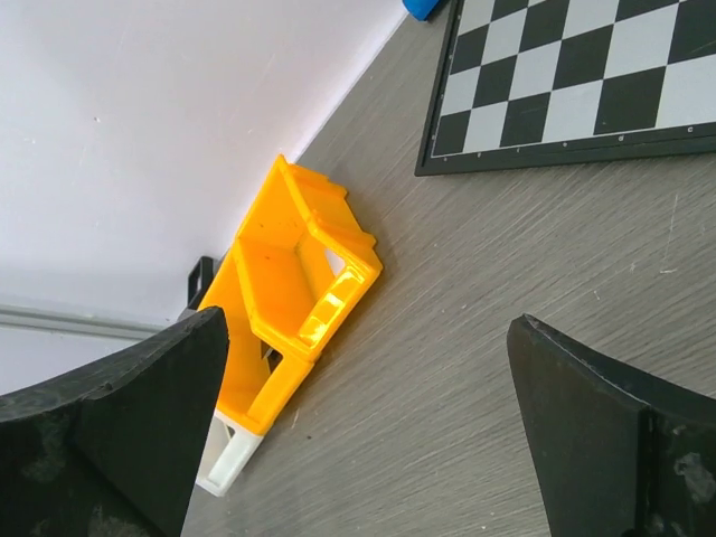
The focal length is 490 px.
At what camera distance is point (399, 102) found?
0.49m

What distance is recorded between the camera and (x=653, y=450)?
7.1 centimetres

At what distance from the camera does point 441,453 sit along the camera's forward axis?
0.35 metres

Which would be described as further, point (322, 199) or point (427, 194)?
point (322, 199)

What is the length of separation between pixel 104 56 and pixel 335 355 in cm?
41.3

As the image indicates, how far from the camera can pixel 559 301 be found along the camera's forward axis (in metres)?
0.30

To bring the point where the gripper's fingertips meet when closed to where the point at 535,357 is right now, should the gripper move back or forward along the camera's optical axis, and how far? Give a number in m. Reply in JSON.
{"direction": "back", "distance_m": 0.026}

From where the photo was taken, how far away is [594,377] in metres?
0.09

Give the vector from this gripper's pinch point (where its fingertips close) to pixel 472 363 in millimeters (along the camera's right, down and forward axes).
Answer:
(80, 51, 195)

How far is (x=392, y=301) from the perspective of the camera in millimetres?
433

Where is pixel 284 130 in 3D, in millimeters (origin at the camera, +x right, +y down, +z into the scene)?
(-97, -185, 651)

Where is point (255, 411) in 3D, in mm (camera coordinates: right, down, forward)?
(-107, 149, 510)

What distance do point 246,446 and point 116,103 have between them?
1.412ft

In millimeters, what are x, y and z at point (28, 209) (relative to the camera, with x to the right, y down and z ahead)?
(-472, -84, 707)

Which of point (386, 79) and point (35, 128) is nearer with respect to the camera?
point (386, 79)

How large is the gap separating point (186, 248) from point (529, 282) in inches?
25.52

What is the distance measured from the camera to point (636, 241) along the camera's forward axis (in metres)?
0.27

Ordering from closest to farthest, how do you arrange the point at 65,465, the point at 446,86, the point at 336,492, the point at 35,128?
1. the point at 65,465
2. the point at 446,86
3. the point at 336,492
4. the point at 35,128

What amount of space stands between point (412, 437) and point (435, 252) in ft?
0.49

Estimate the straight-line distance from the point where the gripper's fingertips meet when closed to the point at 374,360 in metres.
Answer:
0.30

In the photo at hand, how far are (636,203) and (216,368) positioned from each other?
0.25 m

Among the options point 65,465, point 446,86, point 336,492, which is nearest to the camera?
point 65,465

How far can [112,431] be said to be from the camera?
0.284 feet

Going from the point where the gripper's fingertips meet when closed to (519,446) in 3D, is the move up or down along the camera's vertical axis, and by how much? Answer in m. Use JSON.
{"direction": "down", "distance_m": 0.096}

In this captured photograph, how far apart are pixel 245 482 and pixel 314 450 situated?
160mm

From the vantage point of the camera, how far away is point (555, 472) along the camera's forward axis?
0.362ft
